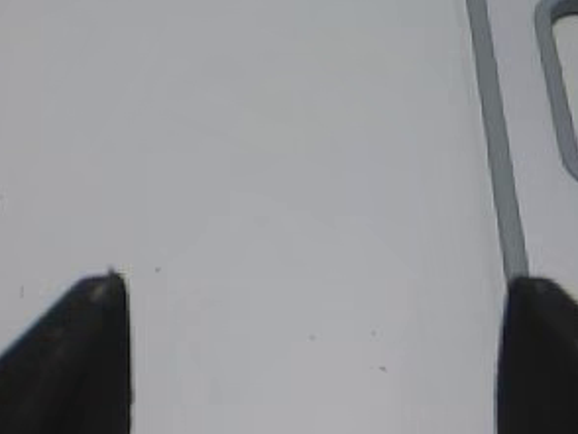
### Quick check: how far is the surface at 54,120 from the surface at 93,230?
They're about 7cm apart.

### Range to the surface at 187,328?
About 38cm from the camera.

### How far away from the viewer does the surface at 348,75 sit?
The camera is 43cm from the surface at 348,75.

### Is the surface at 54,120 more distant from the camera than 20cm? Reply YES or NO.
YES

